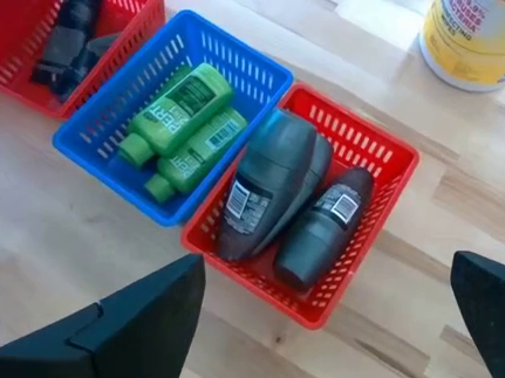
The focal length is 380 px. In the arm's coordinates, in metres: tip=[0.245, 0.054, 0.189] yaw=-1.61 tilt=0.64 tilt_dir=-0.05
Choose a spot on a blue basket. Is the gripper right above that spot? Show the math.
Blue basket: pixel (190, 42)
Where the gripper would land: (313, 302)
Error right in the image ≈ -0.108 m
Error up in the image ≈ 0.219 m
Image right, in the arm's axes = (cos(yaw), sin(yaw)) = (cos(-1.61), sin(-1.61)) = (-0.039, -0.999)
Image up, in the arm's axes = (-sin(yaw), cos(yaw)) = (0.999, -0.039)
Move = error right · image right + error up · image up = -0.108 · (-0.039, -0.999) + 0.219 · (0.999, -0.039) = (0.223, 0.099) m
Target = tip + move = (0.245, 0.054) + (0.223, 0.099) = (0.468, 0.153) m
Length of the move = √(0.223² + 0.099²) = 0.244 m
Lined up (within 0.02 m)? 0.244 ≥ 0.02, so no
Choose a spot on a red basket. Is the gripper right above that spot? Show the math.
Red basket: pixel (369, 150)
Where the gripper would land: (313, 302)
Error right in the image ≈ 0.045 m
Error up in the image ≈ 0.120 m
Image right, in the arm's axes = (cos(yaw), sin(yaw)) = (cos(-1.61), sin(-1.61)) = (-0.039, -0.999)
Image up, in the arm's axes = (-sin(yaw), cos(yaw)) = (0.999, -0.039)
Move = error right · image right + error up · image up = 0.045 · (-0.039, -0.999) + 0.120 · (0.999, -0.039) = (0.118, -0.050) m
Target = tip + move = (0.245, 0.054) + (0.118, -0.050) = (0.363, 0.004) m
Length of the move = √(0.118² + (-0.050)²) = 0.128 m
Lined up (within 0.02 m)? 0.128 ≥ 0.02, so no
